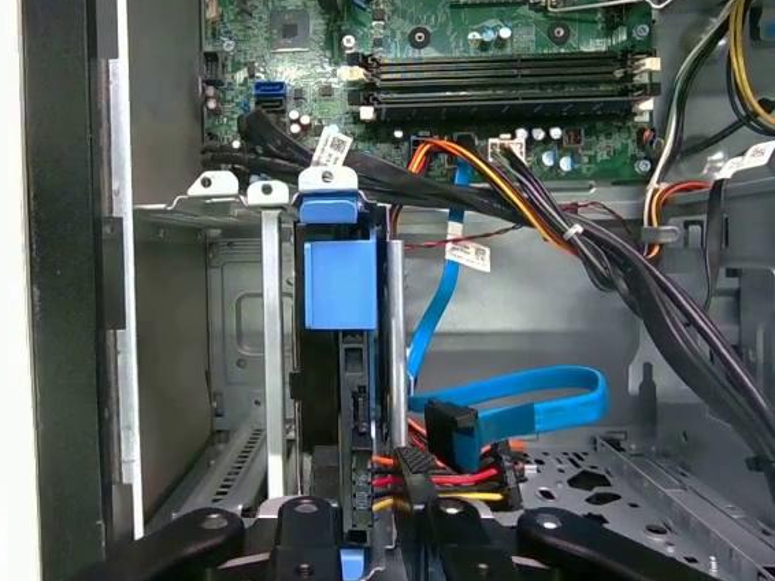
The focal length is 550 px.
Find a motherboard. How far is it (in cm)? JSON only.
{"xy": [408, 34], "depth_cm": 29.8}
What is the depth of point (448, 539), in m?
0.102
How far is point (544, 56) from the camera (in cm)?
28.6
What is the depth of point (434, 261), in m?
0.317
